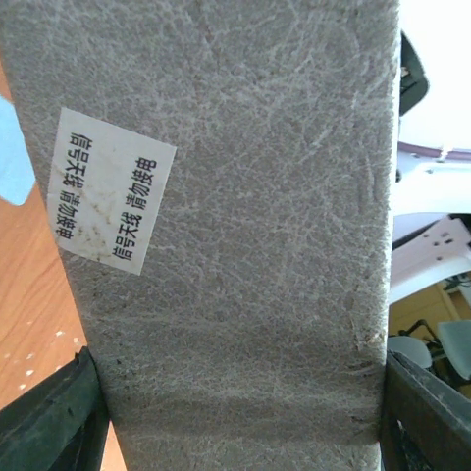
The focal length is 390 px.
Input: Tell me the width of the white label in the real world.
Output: Roughly 20 millimetres
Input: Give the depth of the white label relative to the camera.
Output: Roughly 68 millimetres
